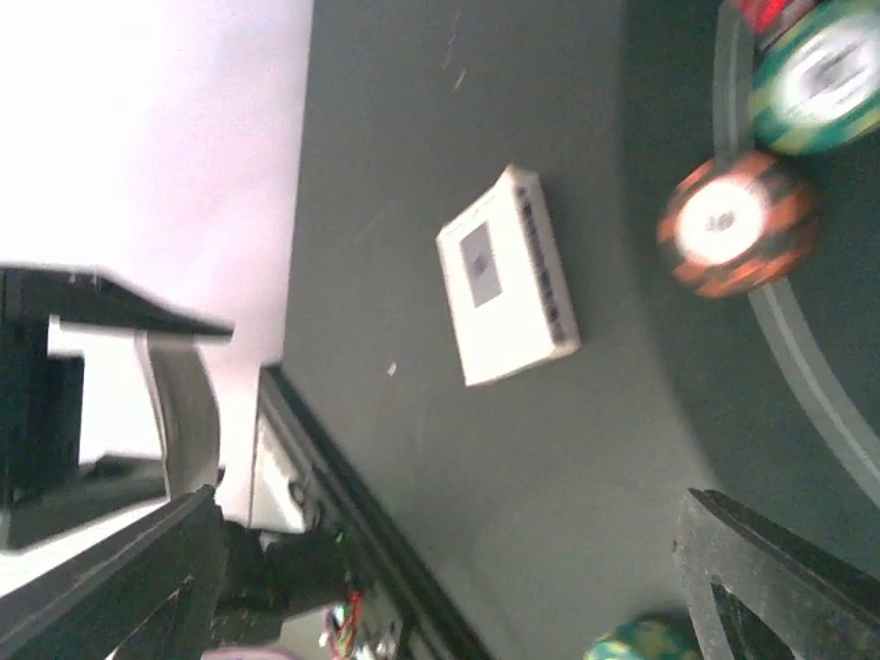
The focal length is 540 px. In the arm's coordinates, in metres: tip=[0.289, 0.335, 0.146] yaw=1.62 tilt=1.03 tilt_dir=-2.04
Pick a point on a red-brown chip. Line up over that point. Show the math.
Red-brown chip: pixel (737, 220)
Going straight down, the gripper lands at: (797, 431)
Gap right in the image ≈ -0.010 m
Gap up in the image ≈ 0.067 m
Image right, in the arm's axes = (cos(yaw), sin(yaw)) = (cos(1.62), sin(1.62)) = (-0.049, 0.999)
Image up, in the arm's axes = (-sin(yaw), cos(yaw)) = (-0.999, -0.049)
Move = gap right × image right + gap up × image up = -0.010 × (-0.049, 0.999) + 0.067 × (-0.999, -0.049) = (-0.066, -0.013) m
New position = tip + move = (0.289, 0.335) + (-0.066, -0.013) = (0.223, 0.322) m
Distance to move = √((-0.066)² + (-0.013)²) = 0.067 m
Lined up before moving (within 0.02 m)? 0.067 ≥ 0.02, so no
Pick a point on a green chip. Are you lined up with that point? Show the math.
Green chip: pixel (818, 81)
Going straight down, the gripper lands at: (797, 431)
Gap right in the image ≈ 0.010 m
Gap up in the image ≈ 0.104 m
Image right, in the arm's axes = (cos(yaw), sin(yaw)) = (cos(1.62), sin(1.62)) = (-0.049, 0.999)
Image up, in the arm's axes = (-sin(yaw), cos(yaw)) = (-0.999, -0.049)
Move = gap right × image right + gap up × image up = 0.010 × (-0.049, 0.999) + 0.104 × (-0.999, -0.049) = (-0.104, 0.005) m
New position = tip + move = (0.289, 0.335) + (-0.104, 0.005) = (0.185, 0.340) m
Distance to move = √((-0.104)² + 0.005²) = 0.104 m
Lined up (within 0.02 m)? 0.104 ≥ 0.02, so no
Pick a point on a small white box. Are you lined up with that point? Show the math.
Small white box: pixel (506, 275)
Going straight down, the gripper lands at: (797, 431)
Gap right in the image ≈ -0.121 m
Gap up in the image ≈ 0.058 m
Image right, in the arm's axes = (cos(yaw), sin(yaw)) = (cos(1.62), sin(1.62)) = (-0.049, 0.999)
Image up, in the arm's axes = (-sin(yaw), cos(yaw)) = (-0.999, -0.049)
Move = gap right × image right + gap up × image up = -0.121 × (-0.049, 0.999) + 0.058 × (-0.999, -0.049) = (-0.052, -0.124) m
New position = tip + move = (0.289, 0.335) + (-0.052, -0.124) = (0.237, 0.211) m
Distance to move = √((-0.052)² + (-0.124)²) = 0.134 m
Lined up (within 0.02 m)? 0.134 ≥ 0.02, so no
